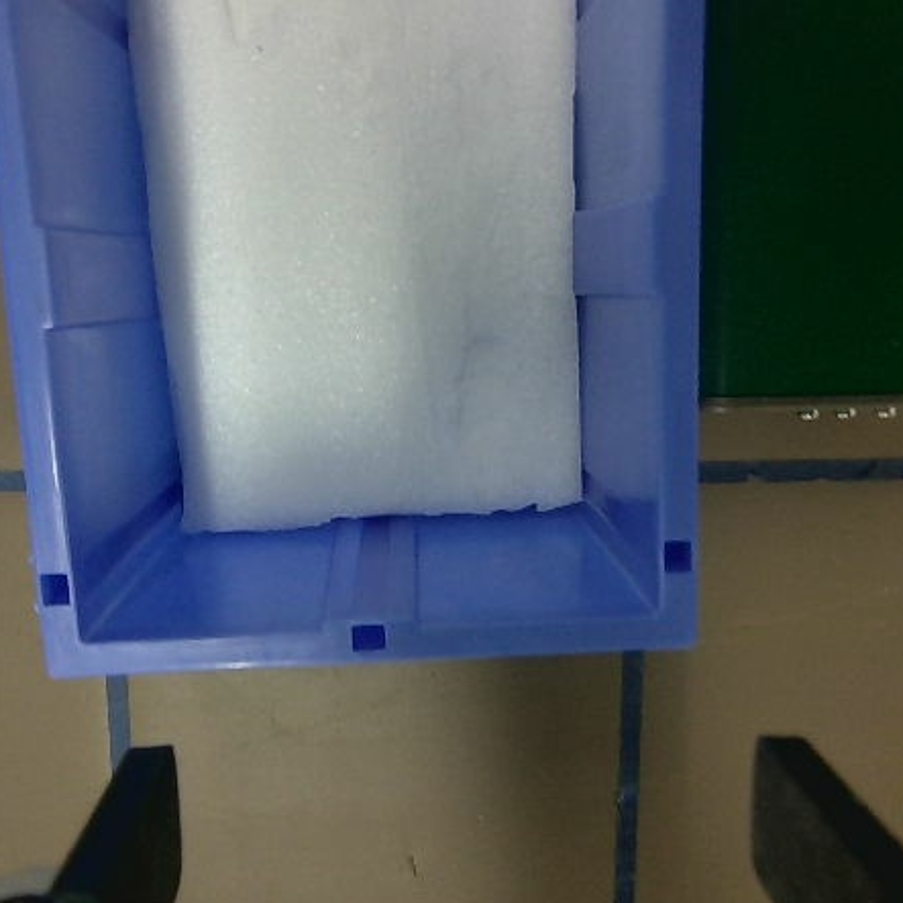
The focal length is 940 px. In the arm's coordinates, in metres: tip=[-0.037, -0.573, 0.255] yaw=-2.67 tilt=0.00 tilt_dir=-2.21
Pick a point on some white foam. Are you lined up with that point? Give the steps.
White foam: at (359, 96)
Spot straight below the gripper: (417, 504)
Gap right in the image ≈ -0.020 m
Gap up in the image ≈ 0.162 m
Image right, in the arm's axes = (cos(yaw), sin(yaw)) = (cos(-2.67), sin(-2.67)) = (-0.891, -0.454)
Image up, in the arm's axes = (-sin(yaw), cos(yaw)) = (0.454, -0.891)
Move = gap right × image right + gap up × image up = -0.020 × (-0.891, -0.454) + 0.162 × (0.454, -0.891) = (0.091, -0.135) m
Target = tip + move = (-0.037, -0.573) + (0.091, -0.135) = (0.054, -0.708) m
Distance to move = √(0.091² + (-0.135)²) = 0.163 m
Lined up (within 0.02 m)? 0.163 ≥ 0.02, so no
